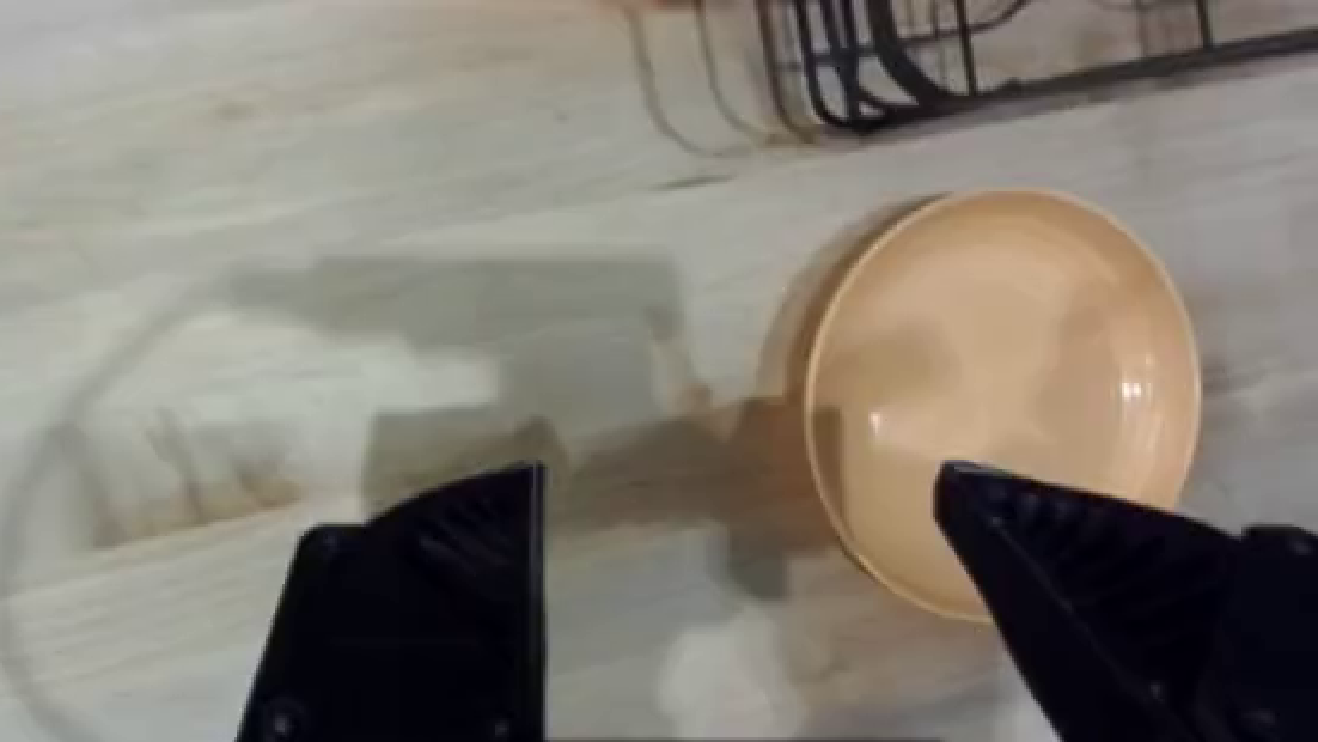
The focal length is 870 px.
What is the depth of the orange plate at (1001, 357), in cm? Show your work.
Actual span ≈ 17.8 cm
Opposite edges: (821, 494), (1170, 281)
Apparent span = √((1170 − 821)² + (494 − 281)²) = 409 px
Depth = focal length × actual span / apparent span = 870 × 17.8 / 409 = 37.9 cm
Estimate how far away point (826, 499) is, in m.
0.346
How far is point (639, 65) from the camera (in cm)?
34.8
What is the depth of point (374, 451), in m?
0.332
